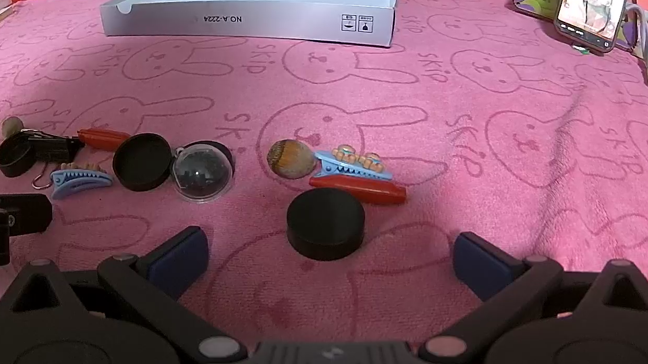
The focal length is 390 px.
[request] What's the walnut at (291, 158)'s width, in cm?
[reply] 2.5
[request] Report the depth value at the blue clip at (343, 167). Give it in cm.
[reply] 18.8
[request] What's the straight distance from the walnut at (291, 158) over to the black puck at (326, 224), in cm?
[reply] 4.2
